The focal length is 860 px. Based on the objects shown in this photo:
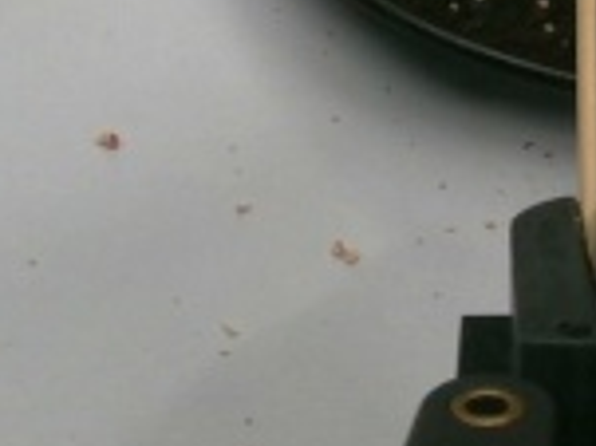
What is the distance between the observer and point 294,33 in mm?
196

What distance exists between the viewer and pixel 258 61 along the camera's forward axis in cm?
19.2

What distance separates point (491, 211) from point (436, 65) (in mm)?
41

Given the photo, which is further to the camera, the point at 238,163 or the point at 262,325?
the point at 238,163

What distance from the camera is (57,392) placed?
5.95 inches

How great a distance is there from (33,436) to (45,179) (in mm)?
52

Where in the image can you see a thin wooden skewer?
(586, 45)

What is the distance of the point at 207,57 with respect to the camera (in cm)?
19.4

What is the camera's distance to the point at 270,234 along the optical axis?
0.165m

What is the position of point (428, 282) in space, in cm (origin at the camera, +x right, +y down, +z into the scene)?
(2.4, 1.1, 15.5)

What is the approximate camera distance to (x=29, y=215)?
17.4 cm

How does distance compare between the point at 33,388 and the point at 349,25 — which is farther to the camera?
the point at 349,25

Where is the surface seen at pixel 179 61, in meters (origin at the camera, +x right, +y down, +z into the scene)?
(-0.024, -0.035, 0.194)

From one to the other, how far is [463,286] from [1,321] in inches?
3.11

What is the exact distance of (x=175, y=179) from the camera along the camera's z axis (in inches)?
6.90

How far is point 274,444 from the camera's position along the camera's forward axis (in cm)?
14.1

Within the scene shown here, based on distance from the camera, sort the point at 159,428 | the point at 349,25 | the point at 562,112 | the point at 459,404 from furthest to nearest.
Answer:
the point at 349,25, the point at 562,112, the point at 159,428, the point at 459,404

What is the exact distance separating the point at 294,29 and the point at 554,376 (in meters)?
0.137
